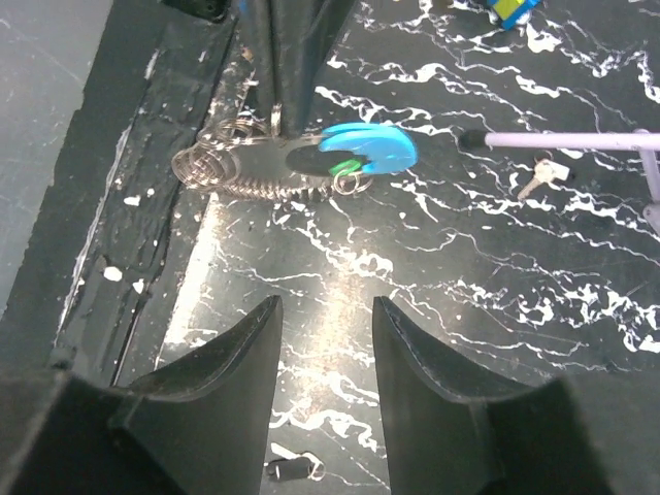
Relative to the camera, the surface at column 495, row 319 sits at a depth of 44.3 cm.
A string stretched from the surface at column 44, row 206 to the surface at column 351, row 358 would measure 34.5 cm.
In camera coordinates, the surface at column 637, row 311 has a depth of 46.0 cm.
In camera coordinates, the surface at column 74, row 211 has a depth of 40.1 cm.
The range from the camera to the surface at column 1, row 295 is 39.4 cm.
